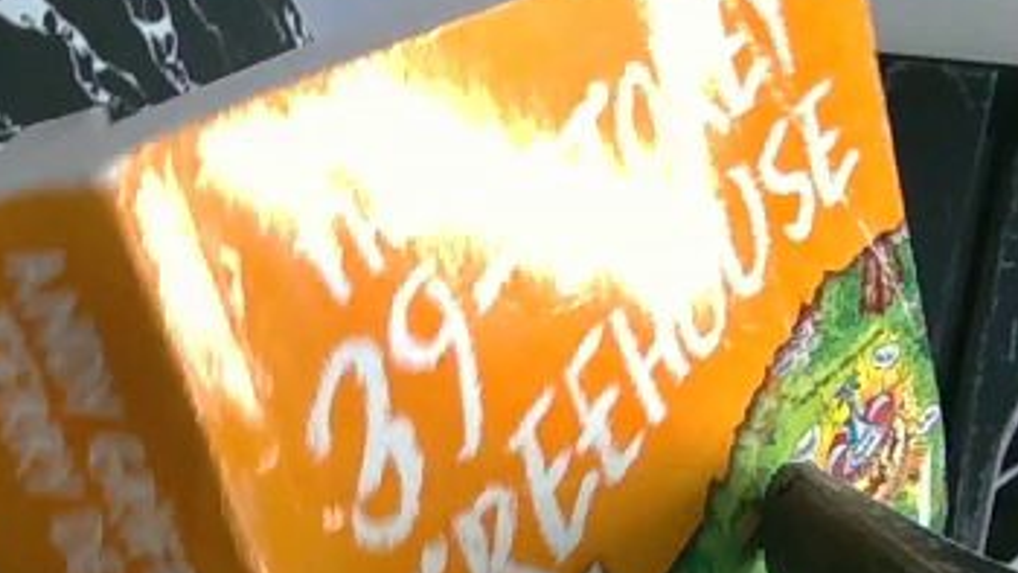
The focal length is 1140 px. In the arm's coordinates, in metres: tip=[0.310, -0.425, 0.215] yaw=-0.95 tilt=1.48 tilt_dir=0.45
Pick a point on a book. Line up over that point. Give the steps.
Book: pixel (359, 388)
Going straight down, the gripper lands at: (428, 486)
Gap right in the picture ≈ -0.059 m
Gap up in the picture ≈ -0.018 m, after correcting for the viewing angle (in raw pixels, the point is above the landing spot)
Picture right, in the arm's axes = (cos(yaw), sin(yaw)) = (cos(-0.95), sin(-0.95)) = (0.582, -0.813)
Picture up, in the arm's axes = (-sin(yaw), cos(yaw)) = (0.813, 0.582)
Move = gap right * picture right + gap up * picture up = -0.059 * (0.582, -0.813) + (-0.018) * (0.813, 0.582) = (-0.049, 0.037) m
Target = tip + move = (0.310, -0.425) + (-0.049, 0.037) = (0.261, -0.388) m
Length of the move = sqrt((-0.049)^2 + 0.037^2) = 0.061 m
Already lined up (within 0.02 m)? 0.061 >= 0.02, so no
